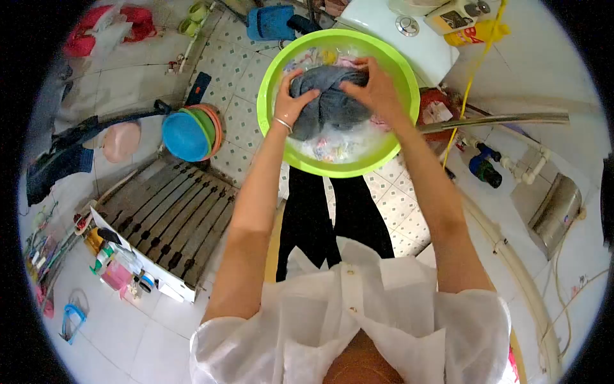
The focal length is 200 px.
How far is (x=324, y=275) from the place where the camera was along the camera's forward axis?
26.1 centimetres

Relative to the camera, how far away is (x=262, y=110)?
497 mm

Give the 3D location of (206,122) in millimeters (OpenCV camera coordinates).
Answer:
(-639, -460, 927)

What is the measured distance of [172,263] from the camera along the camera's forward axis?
0.586 meters

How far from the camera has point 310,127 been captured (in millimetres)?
482

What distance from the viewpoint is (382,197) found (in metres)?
1.349

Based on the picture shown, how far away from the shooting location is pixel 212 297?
0.712 ft

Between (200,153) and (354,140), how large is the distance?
0.891 m

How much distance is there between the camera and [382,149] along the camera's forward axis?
62.1 cm

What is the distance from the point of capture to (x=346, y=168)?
63.8cm

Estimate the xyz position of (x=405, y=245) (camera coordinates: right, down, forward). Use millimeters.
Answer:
(785, 387, 1603)

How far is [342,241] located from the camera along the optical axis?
0.440 m

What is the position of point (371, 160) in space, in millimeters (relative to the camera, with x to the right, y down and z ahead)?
(180, -140, 635)
